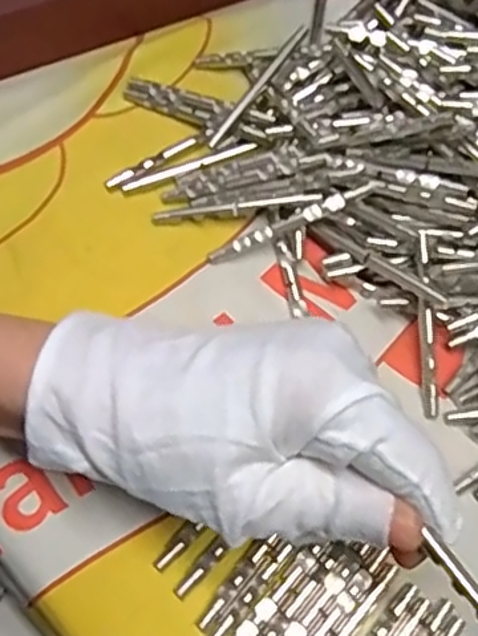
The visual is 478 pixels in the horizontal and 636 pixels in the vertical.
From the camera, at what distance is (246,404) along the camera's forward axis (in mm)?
204

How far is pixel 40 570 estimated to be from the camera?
260 millimetres

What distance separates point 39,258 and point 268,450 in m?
0.140

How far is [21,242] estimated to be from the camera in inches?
11.77

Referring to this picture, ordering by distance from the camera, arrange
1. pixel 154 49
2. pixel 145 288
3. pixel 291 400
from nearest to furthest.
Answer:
pixel 291 400 → pixel 145 288 → pixel 154 49

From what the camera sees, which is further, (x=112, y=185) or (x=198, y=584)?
(x=112, y=185)

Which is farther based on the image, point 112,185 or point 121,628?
point 112,185

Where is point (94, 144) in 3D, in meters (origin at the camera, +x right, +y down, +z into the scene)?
(-0.062, -0.075, 0.315)

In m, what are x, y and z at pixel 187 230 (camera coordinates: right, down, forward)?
(-0.021, -0.036, 0.303)

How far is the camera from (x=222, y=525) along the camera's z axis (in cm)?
20.9

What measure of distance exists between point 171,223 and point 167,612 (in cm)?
14.6

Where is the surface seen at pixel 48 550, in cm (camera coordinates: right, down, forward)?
(-6.6, 8.0, 26.2)

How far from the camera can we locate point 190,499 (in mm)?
212

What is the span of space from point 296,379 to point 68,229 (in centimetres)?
14.2

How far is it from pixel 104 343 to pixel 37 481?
0.238 ft

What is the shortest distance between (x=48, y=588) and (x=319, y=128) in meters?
0.200

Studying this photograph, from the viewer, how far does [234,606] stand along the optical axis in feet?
0.839

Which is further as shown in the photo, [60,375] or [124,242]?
[124,242]

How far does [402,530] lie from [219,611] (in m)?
0.081

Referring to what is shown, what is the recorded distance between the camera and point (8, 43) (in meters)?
0.305

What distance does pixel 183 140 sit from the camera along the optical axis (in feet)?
1.026

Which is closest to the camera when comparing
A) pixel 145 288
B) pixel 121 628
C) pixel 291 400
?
pixel 291 400

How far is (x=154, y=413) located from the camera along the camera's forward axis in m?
0.212
